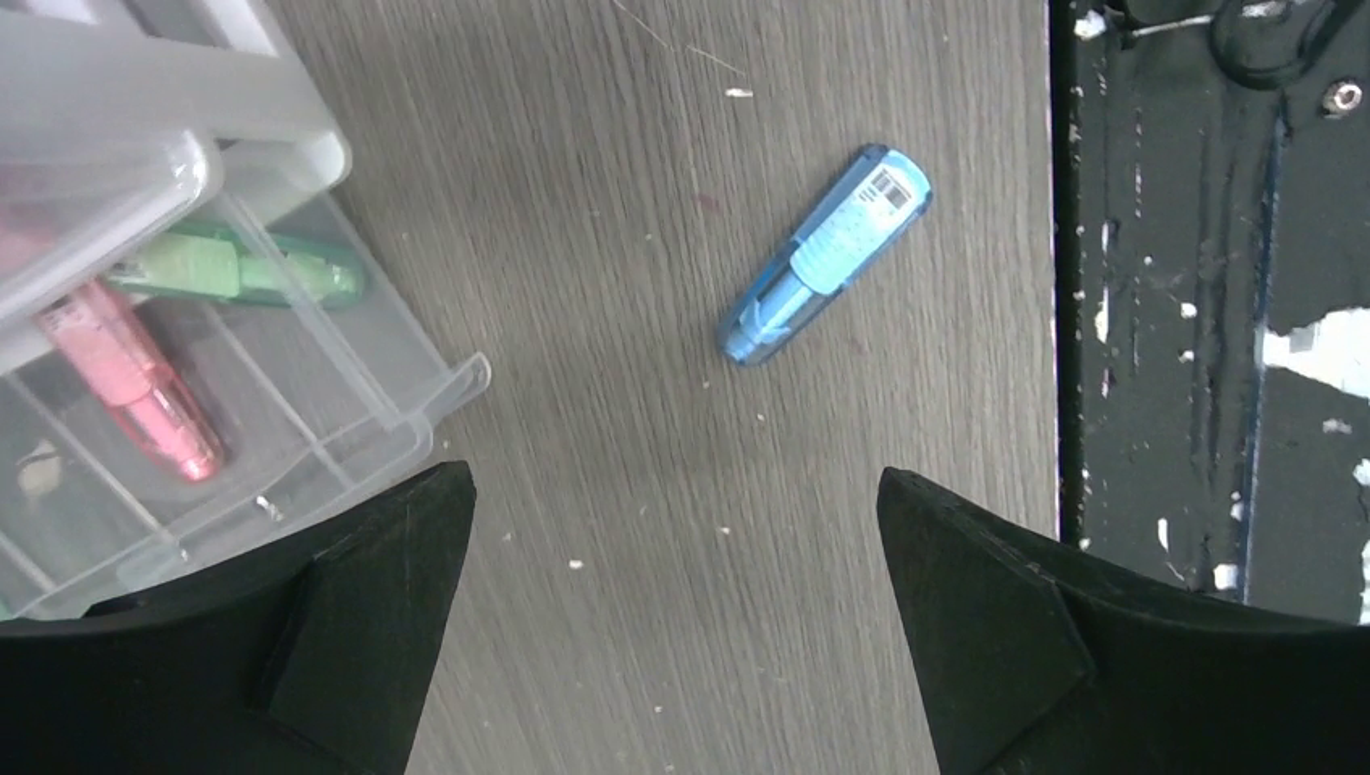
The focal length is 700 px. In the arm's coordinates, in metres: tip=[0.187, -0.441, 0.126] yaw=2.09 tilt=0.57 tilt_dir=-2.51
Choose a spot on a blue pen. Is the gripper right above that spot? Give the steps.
Blue pen: pixel (878, 197)
Where the gripper would land: (694, 350)
Gap right in the picture ~ 0.058 m
Gap up in the picture ~ 0.055 m
Picture right, in the arm's axes = (cos(yaw), sin(yaw)) = (cos(2.09), sin(2.09)) = (-0.496, 0.868)
Picture up, in the arm's axes = (-sin(yaw), cos(yaw)) = (-0.868, -0.496)
Move = gap right * picture right + gap up * picture up = 0.058 * (-0.496, 0.868) + 0.055 * (-0.868, -0.496) = (-0.077, 0.023) m
Goal = tip + move = (0.187, -0.441) + (-0.077, 0.023) = (0.110, -0.418) m
Distance to move = sqrt((-0.077)**2 + 0.023**2) = 0.080 m
Lined up (within 0.02 m)? 0.080 >= 0.02, so no
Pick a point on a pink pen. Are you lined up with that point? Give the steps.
Pink pen: pixel (92, 326)
Where the gripper would land: (694, 350)
Gap right in the picture ~ -0.202 m
Gap up in the picture ~ 0.011 m
Picture right, in the arm's axes = (cos(yaw), sin(yaw)) = (cos(2.09), sin(2.09)) = (-0.496, 0.868)
Picture up, in the arm's axes = (-sin(yaw), cos(yaw)) = (-0.868, -0.496)
Move = gap right * picture right + gap up * picture up = -0.202 * (-0.496, 0.868) + 0.011 * (-0.868, -0.496) = (0.091, -0.181) m
Goal = tip + move = (0.187, -0.441) + (0.091, -0.181) = (0.278, -0.622) m
Distance to move = sqrt(0.091**2 + (-0.181)**2) = 0.203 m
Lined up (within 0.02 m)? 0.203 >= 0.02, so no
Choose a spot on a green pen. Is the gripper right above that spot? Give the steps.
Green pen: pixel (197, 265)
Where the gripper would land: (694, 350)
Gap right in the picture ~ -0.161 m
Gap up in the picture ~ 0.032 m
Picture right, in the arm's axes = (cos(yaw), sin(yaw)) = (cos(2.09), sin(2.09)) = (-0.496, 0.868)
Picture up, in the arm's axes = (-sin(yaw), cos(yaw)) = (-0.868, -0.496)
Move = gap right * picture right + gap up * picture up = -0.161 * (-0.496, 0.868) + 0.032 * (-0.868, -0.496) = (0.052, -0.156) m
Goal = tip + move = (0.187, -0.441) + (0.052, -0.156) = (0.239, -0.597) m
Distance to move = sqrt(0.052**2 + (-0.156)**2) = 0.164 m
Lined up (within 0.02 m)? 0.164 >= 0.02, so no
